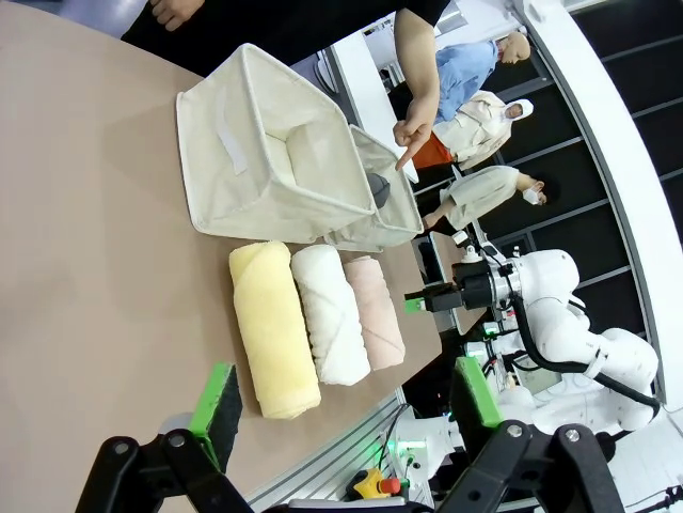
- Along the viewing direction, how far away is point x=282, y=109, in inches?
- The depth is 23.7 inches.
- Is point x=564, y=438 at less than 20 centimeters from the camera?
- Yep.
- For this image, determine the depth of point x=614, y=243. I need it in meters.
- Close to 3.554 meters.
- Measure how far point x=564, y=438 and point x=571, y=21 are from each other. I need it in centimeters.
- It's about 499.9 centimeters.
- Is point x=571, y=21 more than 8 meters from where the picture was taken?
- Nope.
